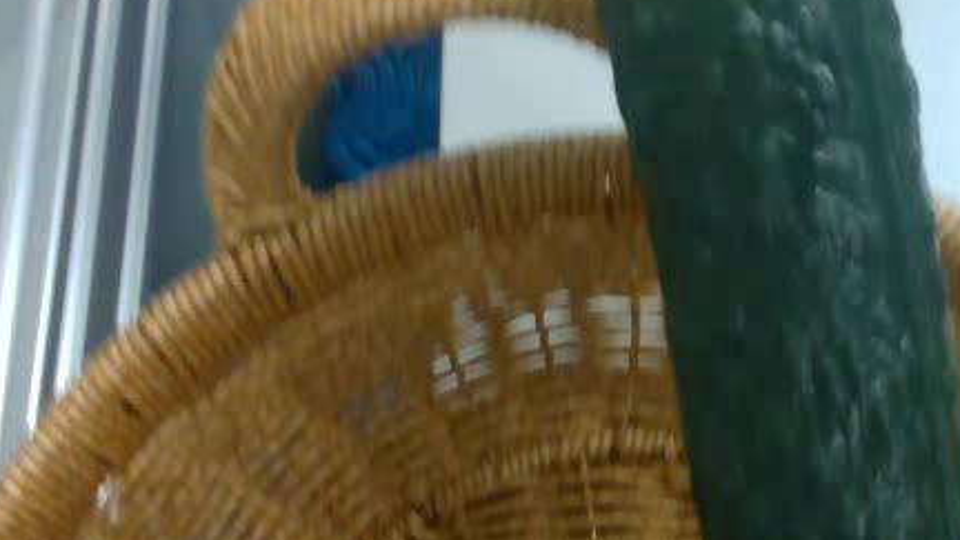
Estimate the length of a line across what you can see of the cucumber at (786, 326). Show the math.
Real size ≈ 3.2 cm
Edge pixels: (671, 350), (945, 295)
Size in the image = √((945 - 671)² + (350 - 295)²) = 279 px
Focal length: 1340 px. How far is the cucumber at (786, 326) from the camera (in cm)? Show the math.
Distance from the camera = focal length × real size / size in the image = 1340 × 3.2 / 279 = 15.4 cm
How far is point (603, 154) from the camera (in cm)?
27.2
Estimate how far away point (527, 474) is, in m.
0.33
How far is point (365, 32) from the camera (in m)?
0.24
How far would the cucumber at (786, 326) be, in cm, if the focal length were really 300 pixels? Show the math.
Distance from the camera = focal length × real size / size in the image = 300 × 3.2 / 279 = 3.4 cm
